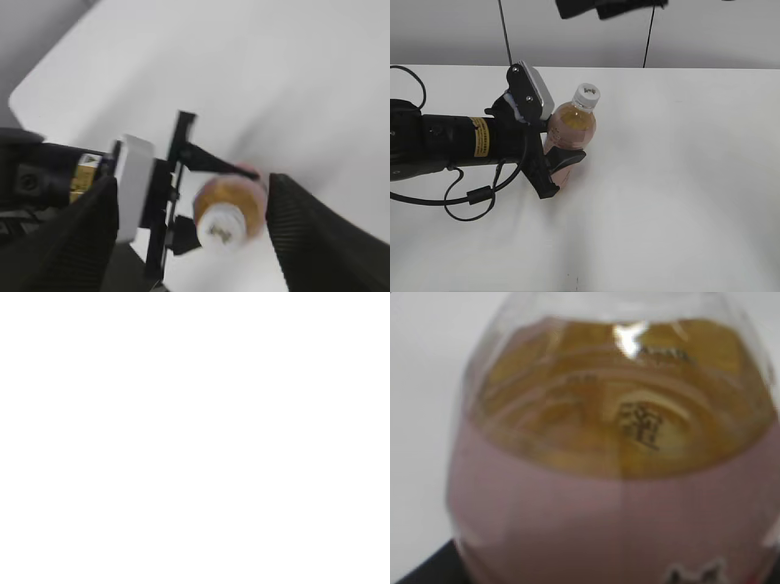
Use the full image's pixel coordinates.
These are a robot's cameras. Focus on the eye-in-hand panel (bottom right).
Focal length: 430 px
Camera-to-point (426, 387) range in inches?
13.1 in

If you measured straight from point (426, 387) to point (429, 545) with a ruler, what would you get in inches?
5.1 in

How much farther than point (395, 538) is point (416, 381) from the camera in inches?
3.1 in

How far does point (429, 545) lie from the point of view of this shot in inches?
9.9 in

